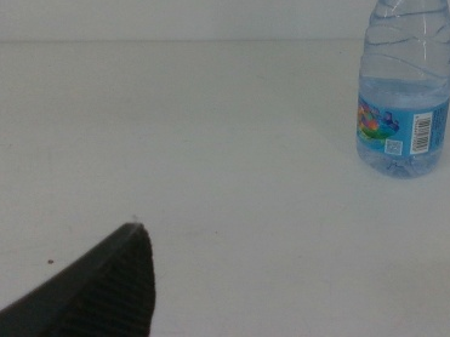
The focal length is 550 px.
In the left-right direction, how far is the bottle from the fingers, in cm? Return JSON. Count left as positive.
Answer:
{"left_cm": -6.8}
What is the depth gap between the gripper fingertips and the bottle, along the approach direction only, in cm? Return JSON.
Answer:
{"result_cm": 24.8}
